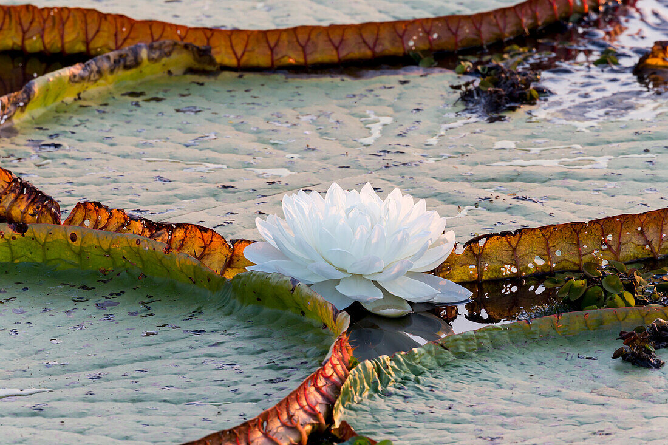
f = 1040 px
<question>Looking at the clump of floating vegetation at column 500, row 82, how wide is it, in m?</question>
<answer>0.177 m</answer>
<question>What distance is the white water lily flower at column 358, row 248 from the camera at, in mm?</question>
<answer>The depth is 1294 mm.</answer>
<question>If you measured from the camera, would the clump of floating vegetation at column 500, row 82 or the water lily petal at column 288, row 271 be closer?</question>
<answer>Should be the water lily petal.</answer>
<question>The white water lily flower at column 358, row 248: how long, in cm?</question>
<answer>Around 28.3 cm long.</answer>
